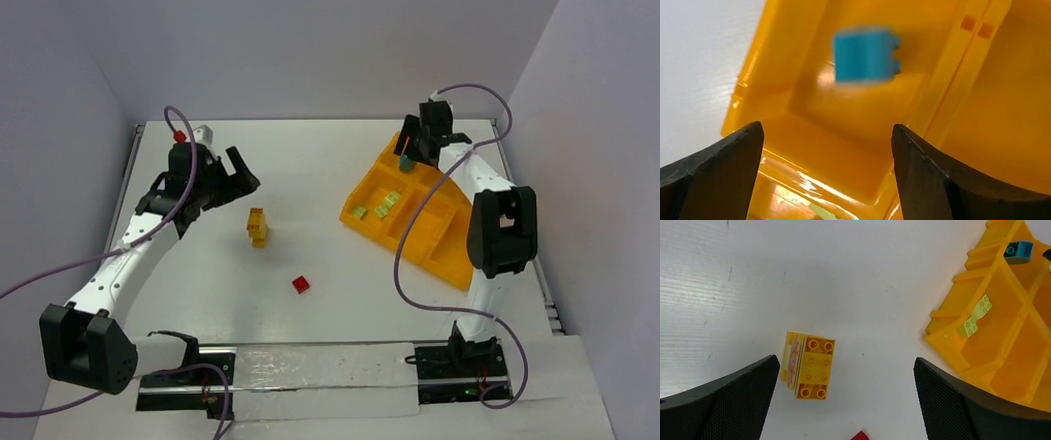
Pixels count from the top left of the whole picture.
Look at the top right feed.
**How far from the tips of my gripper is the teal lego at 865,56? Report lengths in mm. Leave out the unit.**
59

